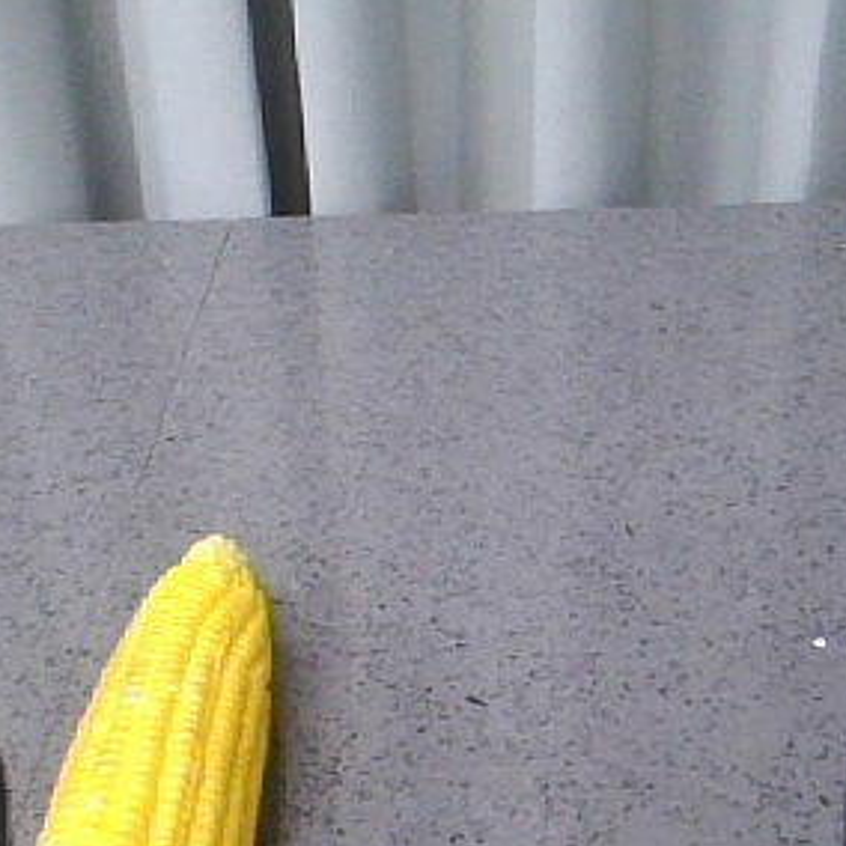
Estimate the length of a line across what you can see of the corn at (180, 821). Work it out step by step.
Actual span ≈ 4.7 cm
Opposite edges: (54, 798), (250, 834)
Span in the image = √((250 − 54)² + (834 − 798)²) = 199 px
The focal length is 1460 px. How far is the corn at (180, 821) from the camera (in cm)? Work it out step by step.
Distance from the camera = focal length × actual span ÷ span in the image = 1460 × 4.7 ÷ 199 = 34.5 cm
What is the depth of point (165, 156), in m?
0.745
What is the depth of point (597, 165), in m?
0.737
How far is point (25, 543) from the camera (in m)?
0.511
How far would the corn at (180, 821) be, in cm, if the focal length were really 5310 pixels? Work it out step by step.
Distance from the camera = focal length × actual span ÷ span in the image = 5310 × 4.7 ÷ 199 = 125.4 cm
